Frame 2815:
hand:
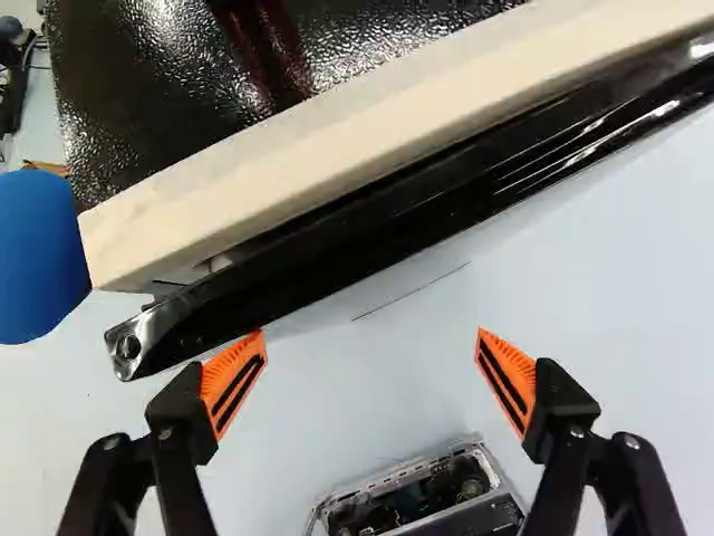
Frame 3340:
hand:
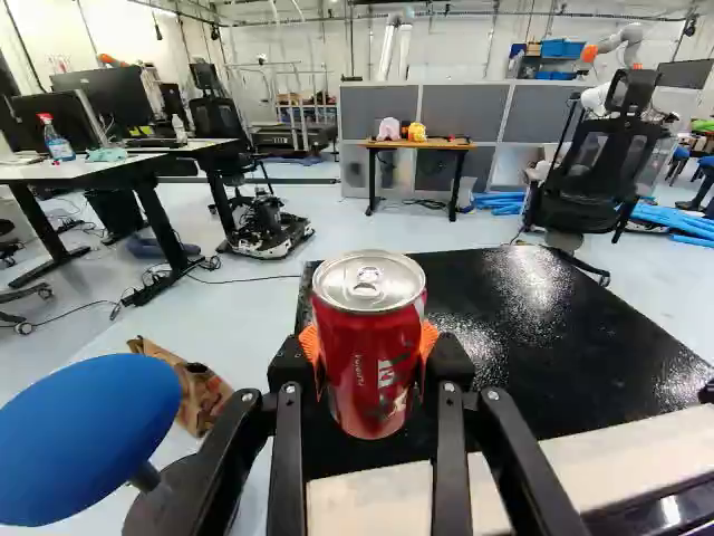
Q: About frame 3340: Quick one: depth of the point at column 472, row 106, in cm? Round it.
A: 257 centimeters
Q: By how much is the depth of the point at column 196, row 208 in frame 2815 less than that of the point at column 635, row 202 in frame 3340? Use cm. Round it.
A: 136 centimeters
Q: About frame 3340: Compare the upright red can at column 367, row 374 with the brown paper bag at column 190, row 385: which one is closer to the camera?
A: the upright red can
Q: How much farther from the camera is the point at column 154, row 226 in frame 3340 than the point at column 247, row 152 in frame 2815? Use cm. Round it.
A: 146 centimeters
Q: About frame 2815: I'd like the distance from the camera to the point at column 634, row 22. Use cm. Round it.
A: 14 centimeters
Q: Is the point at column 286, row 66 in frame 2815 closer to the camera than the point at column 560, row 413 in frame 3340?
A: yes
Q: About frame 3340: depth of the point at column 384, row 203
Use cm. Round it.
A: 317 centimeters
